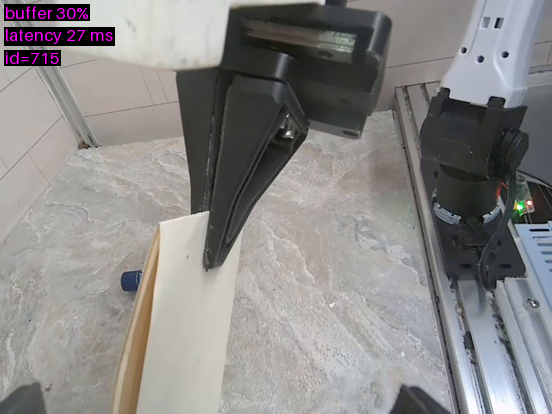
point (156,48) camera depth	6.8 centimeters
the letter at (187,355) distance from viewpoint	16.9 centimeters
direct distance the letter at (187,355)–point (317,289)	30.8 centimeters
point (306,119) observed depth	17.5 centimeters
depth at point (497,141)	39.7 centimeters
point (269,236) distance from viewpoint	53.5 centimeters
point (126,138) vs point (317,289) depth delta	42.3 centimeters
